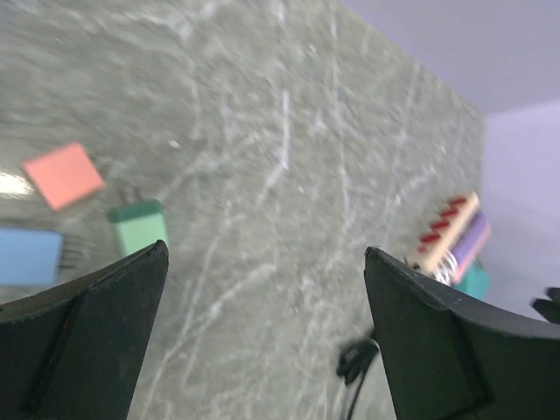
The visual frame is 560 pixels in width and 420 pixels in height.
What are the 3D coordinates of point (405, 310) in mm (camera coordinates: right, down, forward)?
(37, 29, 100)

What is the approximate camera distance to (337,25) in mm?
501

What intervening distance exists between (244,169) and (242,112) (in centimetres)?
6.6

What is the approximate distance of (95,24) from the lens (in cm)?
29.8

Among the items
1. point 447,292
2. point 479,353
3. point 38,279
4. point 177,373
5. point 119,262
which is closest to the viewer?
point 479,353

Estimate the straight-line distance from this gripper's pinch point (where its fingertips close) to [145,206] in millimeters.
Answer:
189

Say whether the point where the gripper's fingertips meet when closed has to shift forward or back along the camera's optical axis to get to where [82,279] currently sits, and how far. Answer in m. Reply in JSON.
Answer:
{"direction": "back", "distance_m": 0.047}

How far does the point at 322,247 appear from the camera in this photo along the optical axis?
47.7 centimetres

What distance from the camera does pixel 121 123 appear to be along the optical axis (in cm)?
31.1

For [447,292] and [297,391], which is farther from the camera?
[297,391]

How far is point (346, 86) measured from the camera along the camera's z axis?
512 mm

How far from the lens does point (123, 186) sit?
0.312 meters

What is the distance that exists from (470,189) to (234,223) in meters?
0.648

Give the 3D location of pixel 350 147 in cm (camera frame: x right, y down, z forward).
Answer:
(10.8, -9.8, 51.7)

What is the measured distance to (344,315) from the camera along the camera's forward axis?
1.659ft

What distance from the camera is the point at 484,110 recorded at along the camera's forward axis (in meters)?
0.841

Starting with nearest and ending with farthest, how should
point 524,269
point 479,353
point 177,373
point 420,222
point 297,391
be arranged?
point 479,353, point 177,373, point 297,391, point 420,222, point 524,269

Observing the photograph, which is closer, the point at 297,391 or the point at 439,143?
the point at 297,391

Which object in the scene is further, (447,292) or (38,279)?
(38,279)

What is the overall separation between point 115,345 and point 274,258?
32.2 centimetres

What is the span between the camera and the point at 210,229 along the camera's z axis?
0.368 m

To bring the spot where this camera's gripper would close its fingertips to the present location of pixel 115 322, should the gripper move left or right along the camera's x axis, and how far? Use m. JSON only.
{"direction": "left", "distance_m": 0.044}

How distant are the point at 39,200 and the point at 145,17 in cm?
19.7

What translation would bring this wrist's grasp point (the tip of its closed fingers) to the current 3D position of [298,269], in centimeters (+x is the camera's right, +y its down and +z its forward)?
(3.2, 5.8, 29.9)

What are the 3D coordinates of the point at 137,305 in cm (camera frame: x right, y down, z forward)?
(-4.9, 3.3, 11.9)

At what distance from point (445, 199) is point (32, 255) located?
709mm
